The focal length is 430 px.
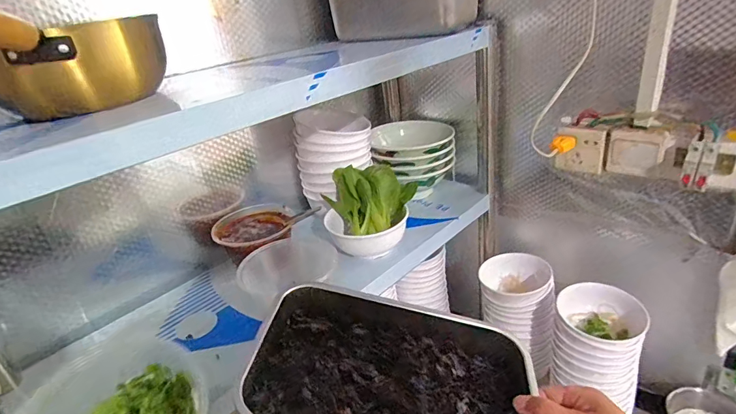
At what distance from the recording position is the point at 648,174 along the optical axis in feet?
2.540

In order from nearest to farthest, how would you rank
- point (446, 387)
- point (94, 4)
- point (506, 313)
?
point (446, 387)
point (94, 4)
point (506, 313)

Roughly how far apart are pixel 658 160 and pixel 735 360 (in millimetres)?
517

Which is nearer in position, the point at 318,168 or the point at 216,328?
the point at 216,328

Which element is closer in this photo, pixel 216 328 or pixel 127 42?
pixel 127 42

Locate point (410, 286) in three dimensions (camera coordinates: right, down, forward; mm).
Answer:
(106, 198, 1053)

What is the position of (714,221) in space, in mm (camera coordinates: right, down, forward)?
(613, 25, 752)

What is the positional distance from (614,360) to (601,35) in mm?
580

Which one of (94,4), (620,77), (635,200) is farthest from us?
(635,200)

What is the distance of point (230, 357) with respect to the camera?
1.939ft

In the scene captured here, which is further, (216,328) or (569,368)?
(569,368)

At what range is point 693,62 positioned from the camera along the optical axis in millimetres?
691

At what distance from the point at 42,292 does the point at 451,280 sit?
841 millimetres

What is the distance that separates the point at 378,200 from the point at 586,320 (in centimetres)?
47.6

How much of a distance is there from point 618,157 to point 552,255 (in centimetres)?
28.4

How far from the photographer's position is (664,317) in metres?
0.872

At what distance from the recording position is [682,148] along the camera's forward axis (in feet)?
2.398

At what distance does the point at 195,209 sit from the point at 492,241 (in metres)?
0.669

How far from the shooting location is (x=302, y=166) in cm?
85.4

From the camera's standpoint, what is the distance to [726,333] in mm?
794

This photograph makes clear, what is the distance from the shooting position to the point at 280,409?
0.385 metres

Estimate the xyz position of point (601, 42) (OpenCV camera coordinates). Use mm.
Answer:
(412, -290, 750)

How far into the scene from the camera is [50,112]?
18.31 inches
